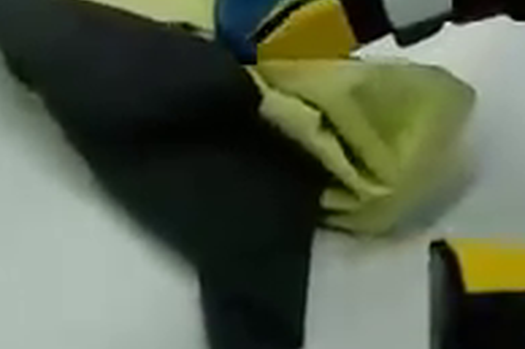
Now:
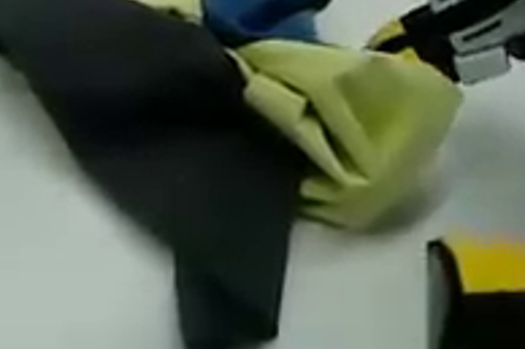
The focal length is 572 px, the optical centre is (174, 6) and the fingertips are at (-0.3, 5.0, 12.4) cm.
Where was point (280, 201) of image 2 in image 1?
[300, 213]
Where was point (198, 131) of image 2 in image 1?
[216, 147]
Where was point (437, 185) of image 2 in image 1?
[453, 189]
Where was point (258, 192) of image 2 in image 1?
[279, 206]
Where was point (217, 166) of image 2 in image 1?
[237, 181]
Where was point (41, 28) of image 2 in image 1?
[55, 48]
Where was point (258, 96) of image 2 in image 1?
[274, 110]
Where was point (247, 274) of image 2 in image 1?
[271, 287]
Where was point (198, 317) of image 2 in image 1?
[230, 334]
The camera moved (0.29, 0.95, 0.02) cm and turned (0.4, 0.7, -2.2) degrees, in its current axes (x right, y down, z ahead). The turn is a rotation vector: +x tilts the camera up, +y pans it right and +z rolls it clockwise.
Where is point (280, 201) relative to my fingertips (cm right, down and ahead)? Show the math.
In image 1: (300, 213)
Lens distortion: too large to triangulate
Depth by eye: about 23.7 cm
Right of the camera: about 4.6 cm
Down from the camera: about 8.5 cm
Offset = (right, down, depth) - fingertips = (4.6, 8.5, 23.7) - (-0.3, 5.0, 12.4) = (4.9, 3.5, 11.3) cm
Between the fingers? no
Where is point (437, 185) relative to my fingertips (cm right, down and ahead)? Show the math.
In image 1: (453, 189)
Lens distortion: too large to triangulate
Depth by eye: about 29.3 cm
Right of the camera: about 15.2 cm
Down from the camera: about 10.3 cm
Offset = (right, down, depth) - fingertips = (15.2, 10.3, 29.3) - (-0.3, 5.0, 12.4) = (15.5, 5.3, 16.9) cm
Between the fingers? no
